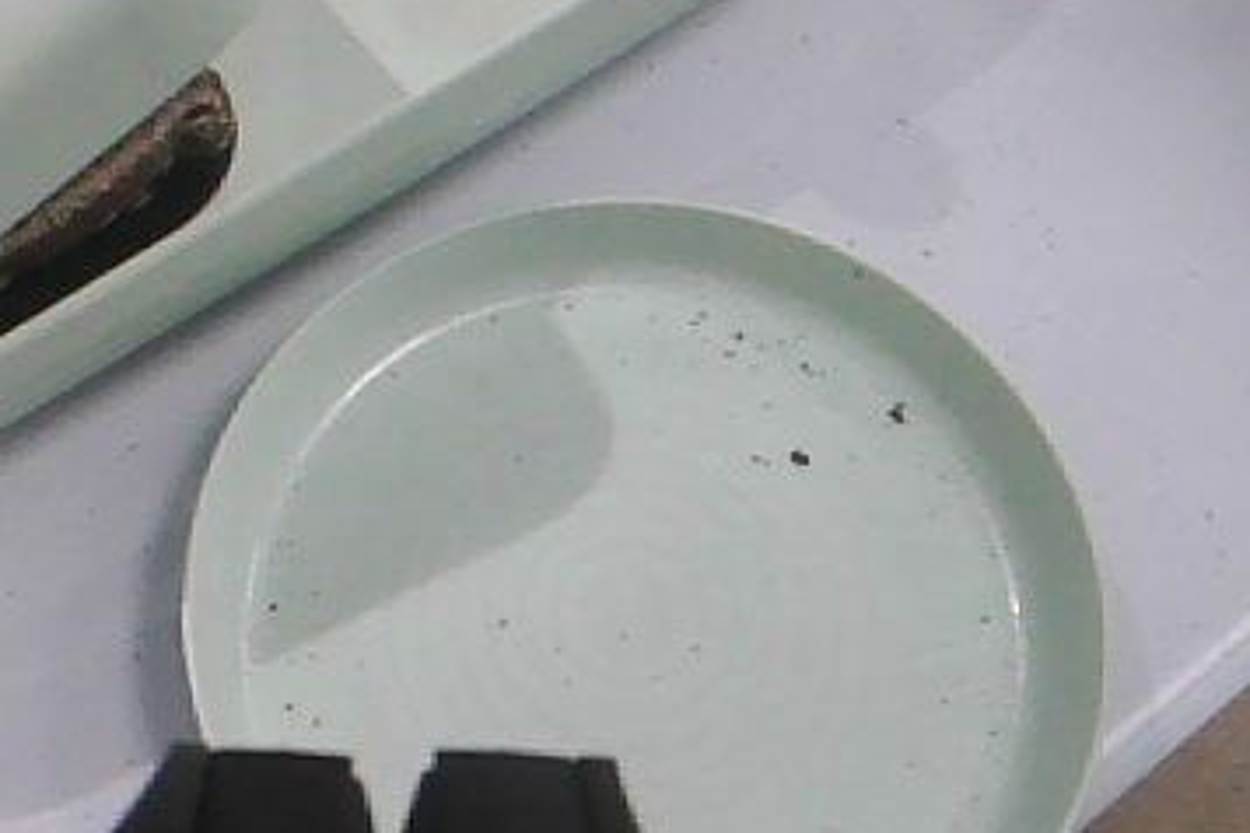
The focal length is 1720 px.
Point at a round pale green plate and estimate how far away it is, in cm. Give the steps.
Pixel: (646, 484)
Edge pixels: (270, 361), (1077, 789)
Apparent size = sqrt((1077 - 270)^2 + (789 - 361)^2) = 913 px
True size ≈ 18.4 cm
Depth = focal length * true size / apparent size = 1720 * 18.4 / 913 = 34.7 cm
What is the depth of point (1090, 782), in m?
0.33
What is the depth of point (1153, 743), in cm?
35.7
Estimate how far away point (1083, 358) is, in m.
0.39
